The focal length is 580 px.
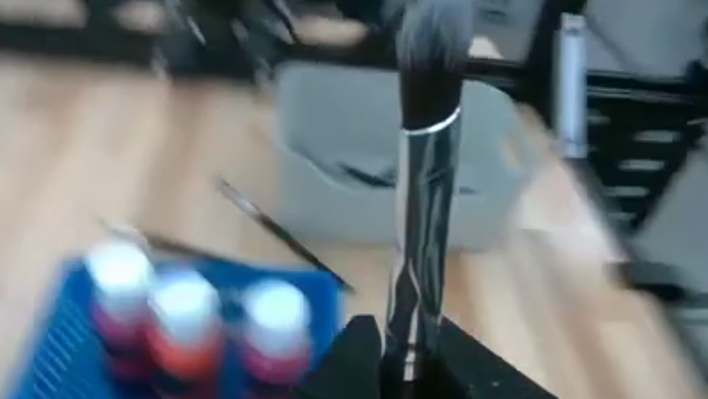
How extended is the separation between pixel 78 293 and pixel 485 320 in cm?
26.4

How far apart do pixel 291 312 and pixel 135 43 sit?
503 millimetres

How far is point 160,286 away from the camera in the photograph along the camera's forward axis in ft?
0.875

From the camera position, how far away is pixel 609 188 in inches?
29.91

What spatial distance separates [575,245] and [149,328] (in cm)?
35.9

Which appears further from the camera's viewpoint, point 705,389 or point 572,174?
point 572,174

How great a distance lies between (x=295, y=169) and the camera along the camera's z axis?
39.9 centimetres

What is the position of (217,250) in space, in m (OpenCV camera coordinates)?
(-0.102, 0.039, 0.426)

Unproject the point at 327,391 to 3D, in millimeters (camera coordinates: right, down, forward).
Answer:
(-3, 25, 72)

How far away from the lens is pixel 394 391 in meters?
0.086

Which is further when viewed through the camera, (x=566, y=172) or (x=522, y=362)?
(x=566, y=172)

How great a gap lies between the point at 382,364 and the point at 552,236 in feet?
1.446

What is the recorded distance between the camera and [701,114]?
2.342 feet

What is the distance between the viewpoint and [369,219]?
42.6 centimetres

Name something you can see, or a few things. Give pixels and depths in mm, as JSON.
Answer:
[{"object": "dark-handled brush", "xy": [421, 165], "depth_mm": 85}]

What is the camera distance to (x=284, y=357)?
26.0cm

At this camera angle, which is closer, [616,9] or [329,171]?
[329,171]

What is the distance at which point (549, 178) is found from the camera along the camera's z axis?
1.849 ft
